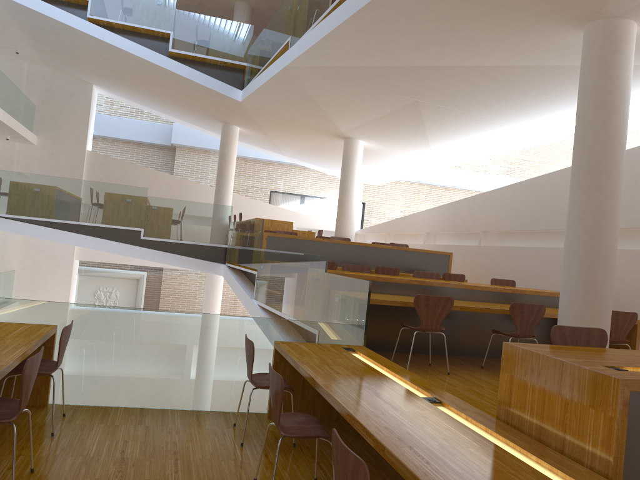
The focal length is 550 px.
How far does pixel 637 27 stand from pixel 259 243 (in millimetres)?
5479

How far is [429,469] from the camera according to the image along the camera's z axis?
1988 millimetres

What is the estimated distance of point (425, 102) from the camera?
8292mm

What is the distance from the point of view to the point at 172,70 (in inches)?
413

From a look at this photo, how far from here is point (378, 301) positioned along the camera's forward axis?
16.5 feet

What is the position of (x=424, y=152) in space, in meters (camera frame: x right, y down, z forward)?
(2.19, -1.82, 11.59)

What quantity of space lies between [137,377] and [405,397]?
2290 mm

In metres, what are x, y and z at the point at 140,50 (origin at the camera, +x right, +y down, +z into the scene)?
(-3.35, -3.54, 10.33)

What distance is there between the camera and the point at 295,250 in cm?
851

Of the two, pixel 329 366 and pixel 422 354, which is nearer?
pixel 329 366

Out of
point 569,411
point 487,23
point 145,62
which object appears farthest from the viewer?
point 145,62

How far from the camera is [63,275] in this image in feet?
45.8

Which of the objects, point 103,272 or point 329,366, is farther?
point 103,272

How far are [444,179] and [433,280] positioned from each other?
5787mm

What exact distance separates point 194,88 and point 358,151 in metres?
3.57

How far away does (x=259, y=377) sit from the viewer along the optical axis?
13.4ft

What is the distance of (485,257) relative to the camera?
31.5 feet

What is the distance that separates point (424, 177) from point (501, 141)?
2979mm

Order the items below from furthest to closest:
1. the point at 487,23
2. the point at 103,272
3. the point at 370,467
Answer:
the point at 103,272, the point at 487,23, the point at 370,467

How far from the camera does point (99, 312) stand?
13.9ft

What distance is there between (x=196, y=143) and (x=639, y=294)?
11736 millimetres

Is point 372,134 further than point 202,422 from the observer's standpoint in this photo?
Yes

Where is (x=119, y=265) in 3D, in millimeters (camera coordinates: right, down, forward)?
(-5318, 686, 14668)
